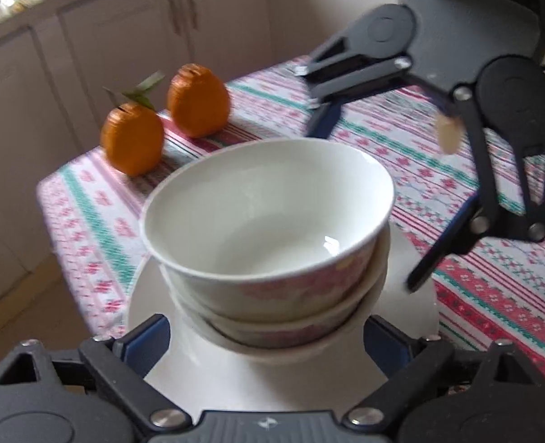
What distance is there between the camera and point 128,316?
0.598ft

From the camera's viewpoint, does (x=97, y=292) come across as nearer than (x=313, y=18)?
Yes

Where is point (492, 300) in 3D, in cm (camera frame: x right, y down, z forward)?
(17.0, 5.8, 21.3)

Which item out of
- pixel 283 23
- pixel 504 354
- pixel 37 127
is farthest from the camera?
pixel 283 23

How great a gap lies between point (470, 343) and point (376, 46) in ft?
0.660

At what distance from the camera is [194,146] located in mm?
410

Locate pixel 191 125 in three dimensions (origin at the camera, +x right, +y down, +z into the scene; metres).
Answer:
(-0.100, -0.120, 0.397)

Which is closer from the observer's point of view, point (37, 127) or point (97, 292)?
point (97, 292)

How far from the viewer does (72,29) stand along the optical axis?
0.700 meters

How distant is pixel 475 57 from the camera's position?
0.130 meters

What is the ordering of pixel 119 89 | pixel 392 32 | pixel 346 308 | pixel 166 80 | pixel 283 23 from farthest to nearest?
pixel 283 23
pixel 166 80
pixel 119 89
pixel 392 32
pixel 346 308

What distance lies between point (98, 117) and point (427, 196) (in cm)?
95.6

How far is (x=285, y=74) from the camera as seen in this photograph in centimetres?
57.5

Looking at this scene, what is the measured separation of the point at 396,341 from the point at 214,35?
1.201 metres

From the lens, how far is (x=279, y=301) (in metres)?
0.111

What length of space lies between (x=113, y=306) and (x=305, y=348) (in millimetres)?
183

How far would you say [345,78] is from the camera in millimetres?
182

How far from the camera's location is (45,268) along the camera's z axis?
94.9cm

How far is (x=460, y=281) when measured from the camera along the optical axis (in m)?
0.230

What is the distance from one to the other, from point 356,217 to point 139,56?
1014 mm

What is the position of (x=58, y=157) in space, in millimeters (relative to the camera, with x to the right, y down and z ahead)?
(-644, -203, 854)

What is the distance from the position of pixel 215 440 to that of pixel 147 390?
25 millimetres

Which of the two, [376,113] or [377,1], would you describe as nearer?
[376,113]
